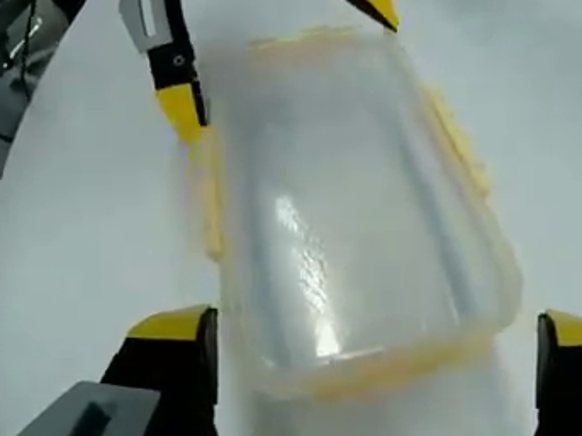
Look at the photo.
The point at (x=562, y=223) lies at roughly one hundred eighty-nine millimetres from the camera.
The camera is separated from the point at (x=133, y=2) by one hundred forty-nine millimetres.
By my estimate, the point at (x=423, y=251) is one hundred ninety-three millimetres from the camera.
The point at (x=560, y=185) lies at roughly two hundred one millimetres from the camera.
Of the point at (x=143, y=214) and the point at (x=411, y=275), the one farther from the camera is the point at (x=143, y=214).
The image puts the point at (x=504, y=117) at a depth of two hundred thirty-four millimetres.
